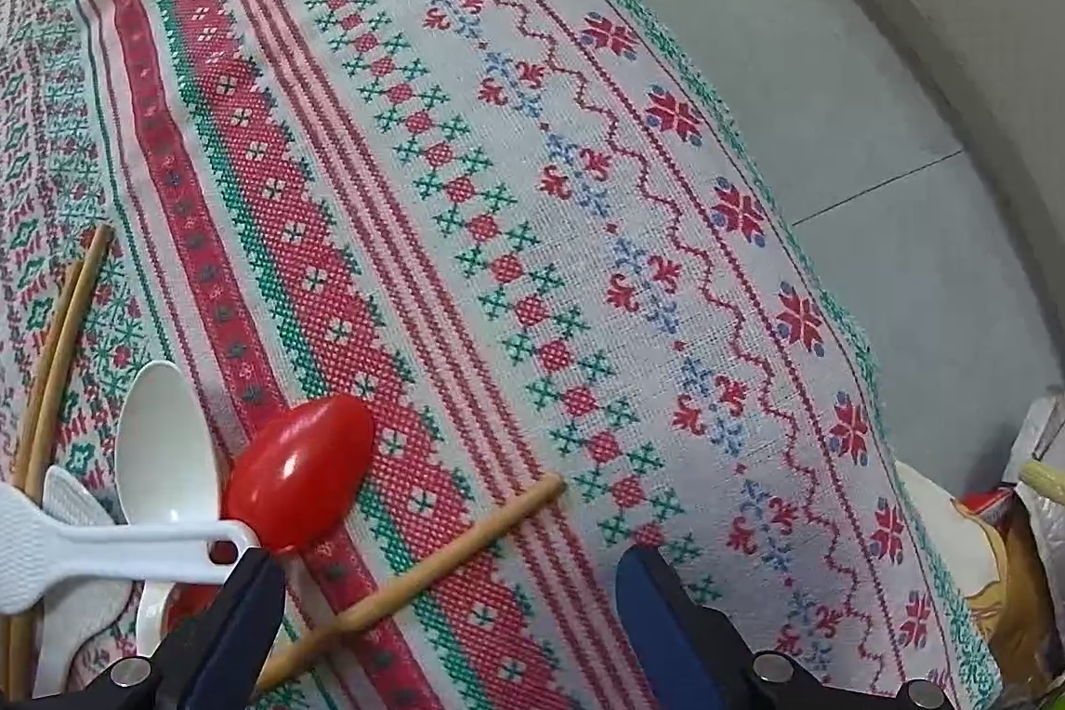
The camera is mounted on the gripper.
Could a parallel gripper set to 10 millimeters close around the red utensil at (302, 468)?
(A) Yes
(B) No
(B) No

Measure longest side of the red utensil at (302, 468).
(A) 40 millimeters
(B) 20 millimeters
(A) 40 millimeters

